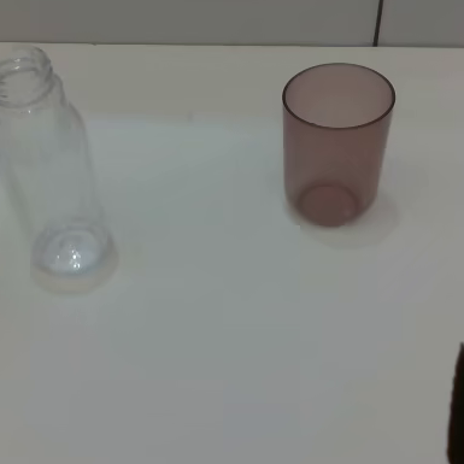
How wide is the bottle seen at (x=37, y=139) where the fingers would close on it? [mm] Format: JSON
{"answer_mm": 56}
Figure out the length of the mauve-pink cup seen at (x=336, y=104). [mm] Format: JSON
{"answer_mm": 111}
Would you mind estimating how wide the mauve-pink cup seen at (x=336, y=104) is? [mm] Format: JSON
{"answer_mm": 62}
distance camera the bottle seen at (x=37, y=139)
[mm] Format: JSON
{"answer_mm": 418}
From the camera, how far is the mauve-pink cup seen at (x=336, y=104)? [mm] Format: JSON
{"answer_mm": 512}
